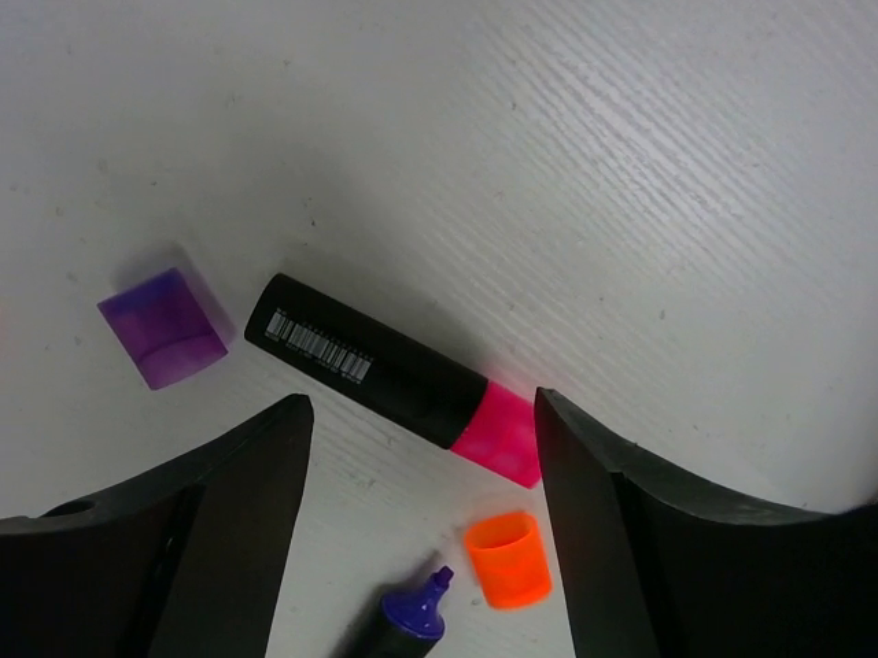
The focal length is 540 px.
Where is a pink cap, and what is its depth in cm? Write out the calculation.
Position in the image: (498, 439)
Endpoints: (492, 469), (530, 402)
Apparent span = sqrt((530 - 492)^2 + (469 - 402)^2) = 77 px
Real span: about 2.5 cm
Depth = focal length * real span / apparent span = 540 * 2.5 / 77 = 17.5 cm
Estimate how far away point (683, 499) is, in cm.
7.5
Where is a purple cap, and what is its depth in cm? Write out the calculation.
Position in the image: (157, 318)
Endpoints: (137, 287), (190, 375)
Apparent span = sqrt((190 - 137)^2 + (375 - 287)^2) = 103 px
Real span: about 2.9 cm
Depth = focal length * real span / apparent span = 540 * 2.9 / 103 = 15.2 cm
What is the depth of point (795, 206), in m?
0.166
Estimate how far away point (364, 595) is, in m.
0.210
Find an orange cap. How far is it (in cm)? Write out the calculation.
Position in the image: (504, 544)
Endpoints: (496, 517), (521, 606)
Apparent span = sqrt((521 - 496)^2 + (606 - 517)^2) = 92 px
Real span: about 3.3 cm
Depth = focal length * real span / apparent span = 540 * 3.3 / 92 = 19.4 cm
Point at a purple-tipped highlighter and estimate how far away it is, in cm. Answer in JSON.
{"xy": [406, 627], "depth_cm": 19.6}
